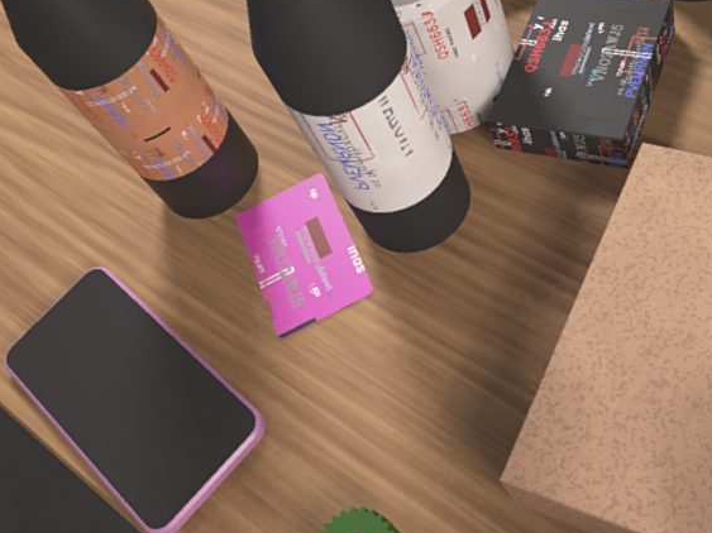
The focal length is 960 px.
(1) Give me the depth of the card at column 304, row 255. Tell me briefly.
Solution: About 50.9 centimeters.
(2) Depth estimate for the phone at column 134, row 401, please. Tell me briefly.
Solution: Around 49.1 centimeters.
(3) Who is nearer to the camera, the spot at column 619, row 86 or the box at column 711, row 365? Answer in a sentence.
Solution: The box at column 711, row 365 is in front.
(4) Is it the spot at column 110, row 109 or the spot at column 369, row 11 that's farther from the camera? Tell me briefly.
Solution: The spot at column 110, row 109, by depth.
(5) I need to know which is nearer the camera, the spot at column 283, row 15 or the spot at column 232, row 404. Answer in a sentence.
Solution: I'd say the spot at column 283, row 15.
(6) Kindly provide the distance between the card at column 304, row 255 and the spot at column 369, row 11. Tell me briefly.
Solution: Roughly 17.0 centimeters in a straight line.
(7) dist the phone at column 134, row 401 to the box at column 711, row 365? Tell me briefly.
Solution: Best guess: 27.9 centimeters.
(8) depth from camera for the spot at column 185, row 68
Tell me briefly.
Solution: Approximately 48.0 centimeters.
